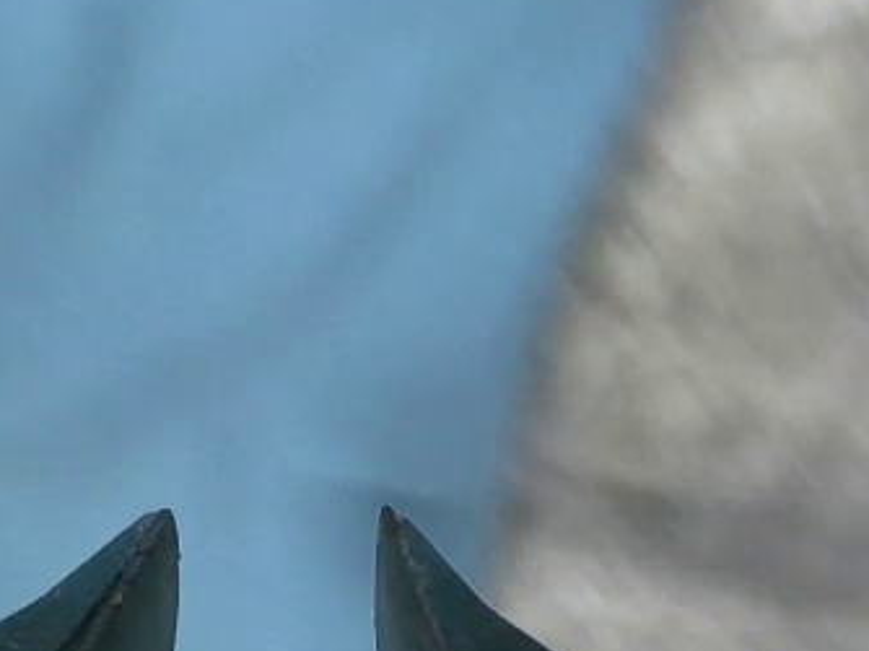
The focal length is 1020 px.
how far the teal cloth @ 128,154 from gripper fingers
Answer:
8.7 cm
